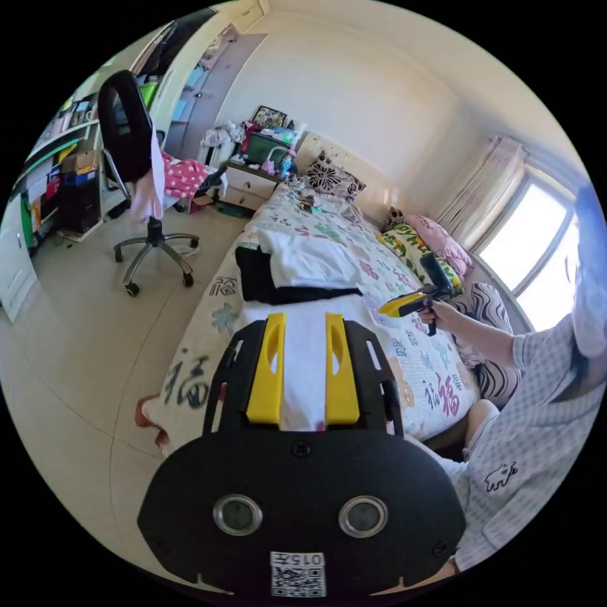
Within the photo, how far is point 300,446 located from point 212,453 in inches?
1.14

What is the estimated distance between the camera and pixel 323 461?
42mm

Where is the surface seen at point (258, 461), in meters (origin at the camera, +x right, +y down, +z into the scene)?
(-0.015, 0.046, 0.041)

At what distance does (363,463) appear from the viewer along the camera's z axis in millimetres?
40

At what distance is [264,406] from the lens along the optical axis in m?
0.064

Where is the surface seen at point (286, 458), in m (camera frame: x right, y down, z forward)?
(-0.007, 0.045, 0.042)

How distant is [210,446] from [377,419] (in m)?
0.061

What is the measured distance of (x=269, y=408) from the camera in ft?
0.207

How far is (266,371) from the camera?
0.078 m

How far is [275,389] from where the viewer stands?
7.1 centimetres

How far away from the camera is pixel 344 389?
0.232ft

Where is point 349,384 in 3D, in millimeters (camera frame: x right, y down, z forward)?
(18, 33, 73)

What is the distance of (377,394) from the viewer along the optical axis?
68 millimetres

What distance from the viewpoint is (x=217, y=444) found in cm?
4.4

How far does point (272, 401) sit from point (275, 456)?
25 millimetres
